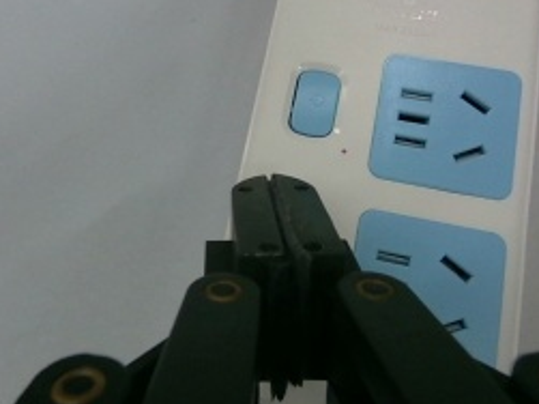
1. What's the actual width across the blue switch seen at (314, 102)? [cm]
The blue switch seen at (314, 102): about 1.2 centimeters.
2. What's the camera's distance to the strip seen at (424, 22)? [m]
0.124 meters from the camera.
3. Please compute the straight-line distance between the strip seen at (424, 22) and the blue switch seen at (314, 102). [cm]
The distance is about 3.7 centimeters.
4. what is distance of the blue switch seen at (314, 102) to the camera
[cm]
Estimated at 12.2 centimeters.
